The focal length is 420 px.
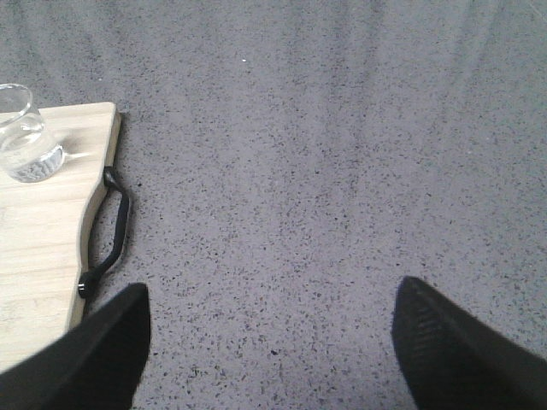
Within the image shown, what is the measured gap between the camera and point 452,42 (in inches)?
18.33

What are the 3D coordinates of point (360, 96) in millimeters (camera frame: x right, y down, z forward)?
(82, -98, 413)

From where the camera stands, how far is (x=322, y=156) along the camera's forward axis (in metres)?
0.362

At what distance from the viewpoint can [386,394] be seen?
0.241 metres

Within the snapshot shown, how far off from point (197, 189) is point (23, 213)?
0.418ft

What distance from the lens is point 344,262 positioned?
0.295 meters

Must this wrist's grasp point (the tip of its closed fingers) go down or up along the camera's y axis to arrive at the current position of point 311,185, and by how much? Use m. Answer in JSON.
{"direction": "up", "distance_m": 0.040}

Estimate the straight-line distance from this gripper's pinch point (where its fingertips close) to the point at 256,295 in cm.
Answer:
16.9

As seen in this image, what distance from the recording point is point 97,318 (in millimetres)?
91

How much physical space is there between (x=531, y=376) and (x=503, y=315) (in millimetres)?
227

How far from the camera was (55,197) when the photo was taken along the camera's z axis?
12.65 inches

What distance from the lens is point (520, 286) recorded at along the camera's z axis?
0.279m

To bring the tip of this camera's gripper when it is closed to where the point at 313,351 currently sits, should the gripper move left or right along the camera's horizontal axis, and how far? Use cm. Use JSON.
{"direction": "right", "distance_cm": 2.2}

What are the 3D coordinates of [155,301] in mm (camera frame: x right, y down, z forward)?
(-82, 71, 282)

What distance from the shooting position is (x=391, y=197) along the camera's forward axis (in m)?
0.331

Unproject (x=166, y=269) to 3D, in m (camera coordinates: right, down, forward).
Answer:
(-0.078, 0.052, 0.298)

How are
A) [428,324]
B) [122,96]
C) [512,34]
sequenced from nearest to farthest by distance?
[428,324] → [122,96] → [512,34]

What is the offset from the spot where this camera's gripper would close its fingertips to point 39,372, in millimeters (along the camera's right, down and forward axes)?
(-41, -2, -46)

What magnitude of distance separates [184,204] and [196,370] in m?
0.130

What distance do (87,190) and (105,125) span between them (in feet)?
0.244

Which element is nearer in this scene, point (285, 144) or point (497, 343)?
point (497, 343)

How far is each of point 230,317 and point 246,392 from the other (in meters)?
0.047

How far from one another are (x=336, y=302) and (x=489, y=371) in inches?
8.27

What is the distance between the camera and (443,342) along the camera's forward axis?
8.8 cm

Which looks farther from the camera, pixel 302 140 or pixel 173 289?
pixel 302 140

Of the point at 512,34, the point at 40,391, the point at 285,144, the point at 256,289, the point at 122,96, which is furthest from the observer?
the point at 512,34
